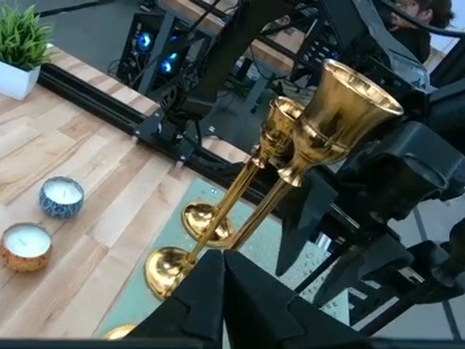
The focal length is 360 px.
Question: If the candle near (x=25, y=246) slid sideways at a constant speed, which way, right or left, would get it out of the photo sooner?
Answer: left

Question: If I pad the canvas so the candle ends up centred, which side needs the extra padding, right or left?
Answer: left

